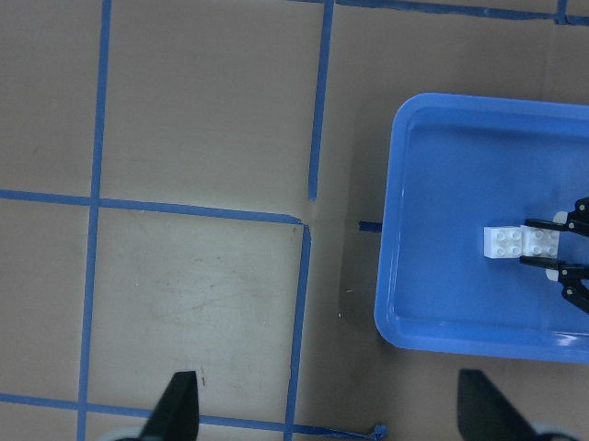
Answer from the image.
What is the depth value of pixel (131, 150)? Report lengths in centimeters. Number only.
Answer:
47.4
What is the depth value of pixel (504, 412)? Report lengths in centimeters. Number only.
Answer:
11.6
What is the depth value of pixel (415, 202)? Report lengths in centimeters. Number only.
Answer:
46.7
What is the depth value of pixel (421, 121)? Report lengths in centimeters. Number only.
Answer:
45.8
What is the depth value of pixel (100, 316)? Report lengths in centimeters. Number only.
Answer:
48.7
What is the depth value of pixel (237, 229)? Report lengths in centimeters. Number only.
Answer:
47.6
